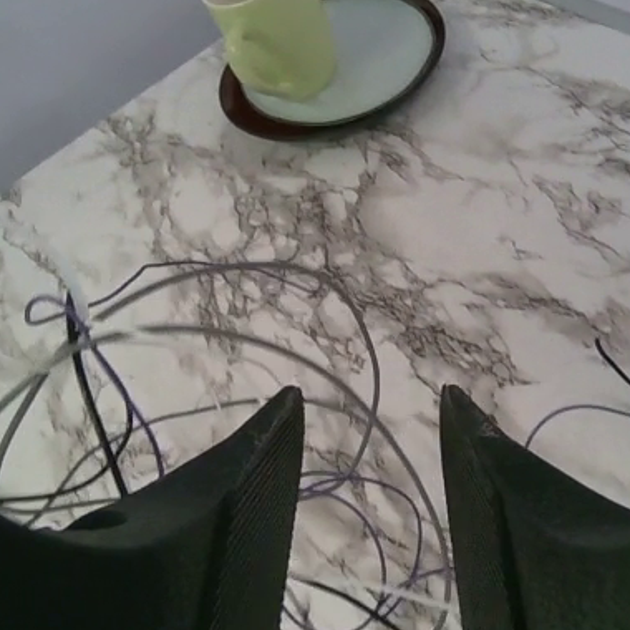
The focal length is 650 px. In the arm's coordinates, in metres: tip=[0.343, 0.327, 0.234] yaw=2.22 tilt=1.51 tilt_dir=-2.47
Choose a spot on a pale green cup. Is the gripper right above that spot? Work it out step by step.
Pale green cup: at (274, 22)
Spot straight below the gripper: (487, 613)
Error right in the picture: about -0.105 m
Error up in the picture: about 0.386 m
Picture right, in the arm's axes = (cos(yaw), sin(yaw)) = (cos(2.22), sin(2.22)) = (-0.605, 0.797)
Picture up, in the arm's axes = (-sin(yaw), cos(yaw)) = (-0.797, -0.605)
Move = error right * picture right + error up * picture up = -0.105 * (-0.605, 0.797) + 0.386 * (-0.797, -0.605) = (-0.244, -0.317) m
New position = tip + move = (0.343, 0.327) + (-0.244, -0.317) = (0.099, 0.010) m
Length of the move = sqrt((-0.244)^2 + (-0.317)^2) = 0.400 m
Lined up (within 0.02 m)? 0.400 >= 0.02, so no
